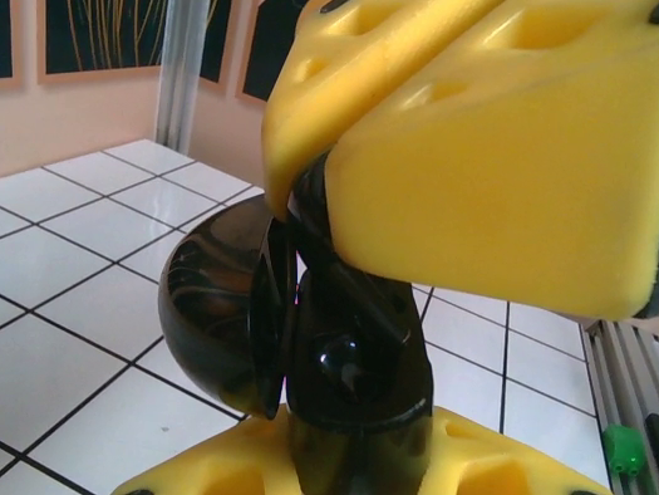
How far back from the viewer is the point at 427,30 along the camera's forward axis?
72 millimetres

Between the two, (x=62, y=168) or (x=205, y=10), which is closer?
(x=62, y=168)

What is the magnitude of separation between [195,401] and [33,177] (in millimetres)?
384

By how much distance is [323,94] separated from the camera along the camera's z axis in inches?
2.54

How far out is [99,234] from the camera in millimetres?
532

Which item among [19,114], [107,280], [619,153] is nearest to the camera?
[619,153]

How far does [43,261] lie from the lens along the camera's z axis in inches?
18.45

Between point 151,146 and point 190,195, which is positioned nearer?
point 190,195

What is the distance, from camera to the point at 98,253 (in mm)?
504

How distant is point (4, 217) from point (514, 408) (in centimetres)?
54.2

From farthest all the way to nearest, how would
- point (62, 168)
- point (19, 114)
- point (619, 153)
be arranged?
point (62, 168) → point (19, 114) → point (619, 153)

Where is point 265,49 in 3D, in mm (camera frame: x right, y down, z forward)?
(-95, -293, 743)

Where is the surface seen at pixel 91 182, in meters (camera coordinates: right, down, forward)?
(-0.294, -0.080, 0.620)

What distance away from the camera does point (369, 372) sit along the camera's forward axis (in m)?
0.065

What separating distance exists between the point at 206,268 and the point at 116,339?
38.3 cm

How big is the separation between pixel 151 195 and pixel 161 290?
0.608m

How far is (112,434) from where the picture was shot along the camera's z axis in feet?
1.099

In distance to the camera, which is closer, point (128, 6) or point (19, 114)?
point (19, 114)

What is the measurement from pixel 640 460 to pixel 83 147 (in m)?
0.741

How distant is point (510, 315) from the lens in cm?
62.5

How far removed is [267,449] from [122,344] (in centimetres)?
37.5

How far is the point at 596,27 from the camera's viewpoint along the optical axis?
5.1 centimetres

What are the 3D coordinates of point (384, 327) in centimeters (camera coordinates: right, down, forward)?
(0.8, 1.1, 6.7)
